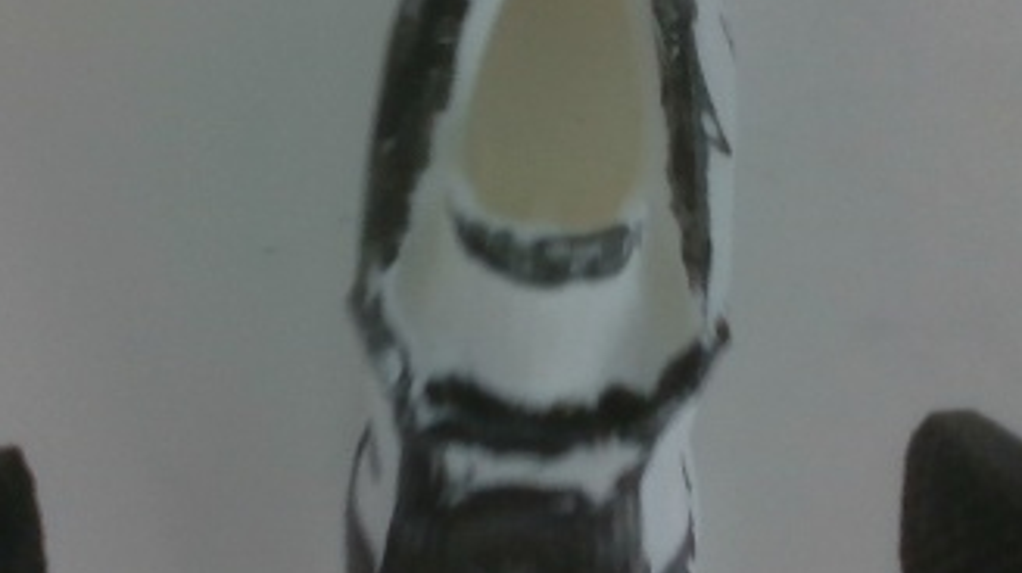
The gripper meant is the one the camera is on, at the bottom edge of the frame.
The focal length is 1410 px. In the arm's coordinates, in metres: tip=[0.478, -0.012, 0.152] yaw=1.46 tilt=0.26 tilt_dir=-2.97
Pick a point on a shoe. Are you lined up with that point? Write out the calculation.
Shoe: at (537, 291)
Spot straight below the gripper: (503, 367)
Error right in the picture ≈ 0.005 m
Error up in the picture ≈ 0.011 m
Picture right, in the arm's axes = (cos(yaw), sin(yaw)) = (cos(1.46), sin(1.46)) = (0.111, 0.994)
Picture up, in the arm's axes = (-sin(yaw), cos(yaw)) = (-0.994, 0.111)
Move = error right × picture right + error up × picture up = 0.005 × (0.111, 0.994) + 0.011 × (-0.994, 0.111) = (-0.010, 0.006) m
Target = tip + move = (0.478, -0.012) + (-0.010, 0.006) = (0.468, -0.006) m
Distance to move = √((-0.010)² + 0.006²) = 0.012 m
Lined up (within 0.02 m)? 0.012 < 0.02, so yes
